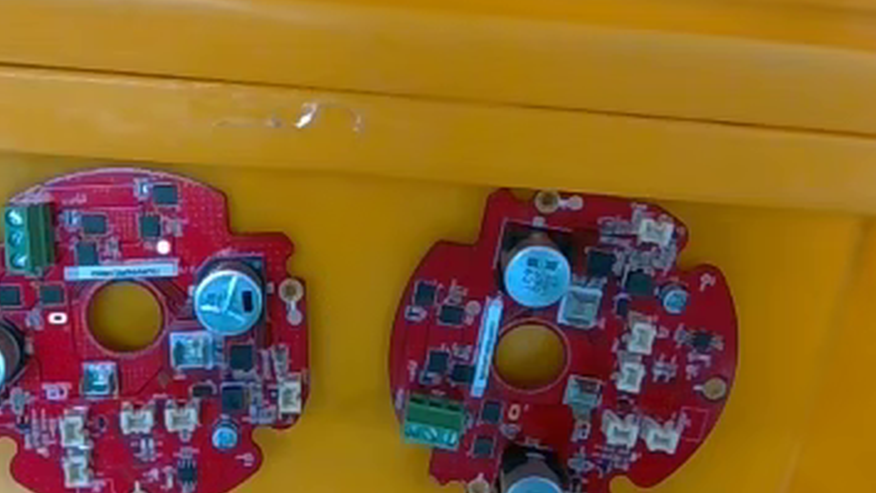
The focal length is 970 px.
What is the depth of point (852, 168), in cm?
18.4
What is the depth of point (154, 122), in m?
0.17
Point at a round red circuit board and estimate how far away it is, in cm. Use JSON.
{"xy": [647, 358], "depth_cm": 25.3}
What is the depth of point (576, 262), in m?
0.25
